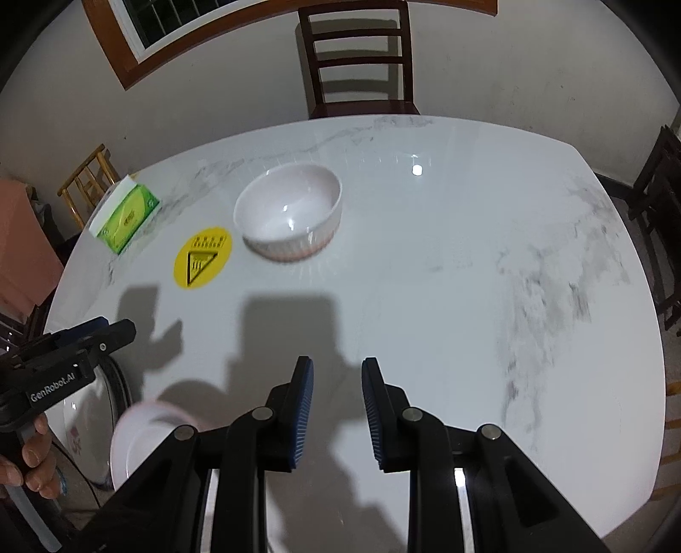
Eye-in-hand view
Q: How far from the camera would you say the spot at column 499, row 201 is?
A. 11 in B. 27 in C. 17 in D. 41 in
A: A
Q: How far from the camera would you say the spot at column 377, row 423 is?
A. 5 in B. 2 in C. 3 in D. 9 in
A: C
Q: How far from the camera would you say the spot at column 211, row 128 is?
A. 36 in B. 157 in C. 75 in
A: A
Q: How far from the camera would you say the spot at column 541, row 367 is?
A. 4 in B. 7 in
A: B
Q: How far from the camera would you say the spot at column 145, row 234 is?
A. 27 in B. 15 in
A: B
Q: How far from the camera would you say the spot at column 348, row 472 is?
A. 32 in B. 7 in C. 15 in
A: B
